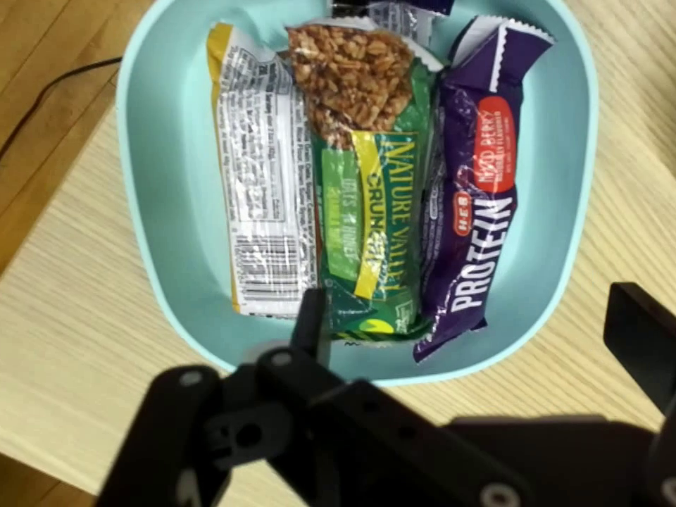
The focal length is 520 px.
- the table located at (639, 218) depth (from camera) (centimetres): 24.3
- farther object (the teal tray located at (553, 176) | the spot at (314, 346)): teal tray located at (553, 176)
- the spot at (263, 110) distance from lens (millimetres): 197
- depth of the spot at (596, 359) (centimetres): 28.0
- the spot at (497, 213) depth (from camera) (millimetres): 206
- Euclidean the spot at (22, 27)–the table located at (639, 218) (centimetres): 100.7
